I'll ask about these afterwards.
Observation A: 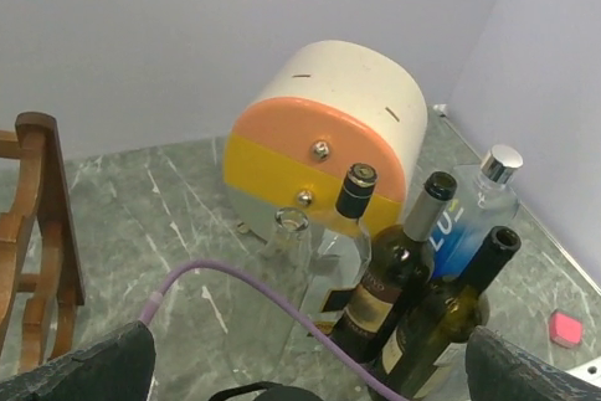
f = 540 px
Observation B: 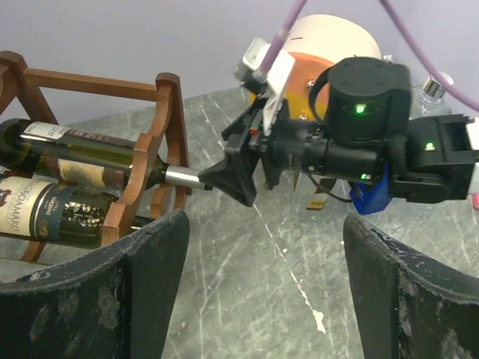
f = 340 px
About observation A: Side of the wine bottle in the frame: right.
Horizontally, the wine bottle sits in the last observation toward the left.
